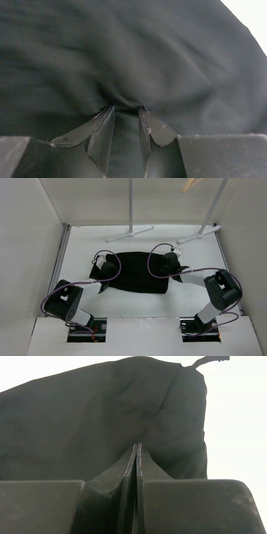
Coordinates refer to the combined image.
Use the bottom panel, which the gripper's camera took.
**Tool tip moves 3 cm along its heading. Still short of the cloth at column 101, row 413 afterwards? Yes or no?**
Yes.

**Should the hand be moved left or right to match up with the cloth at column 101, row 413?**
Left.

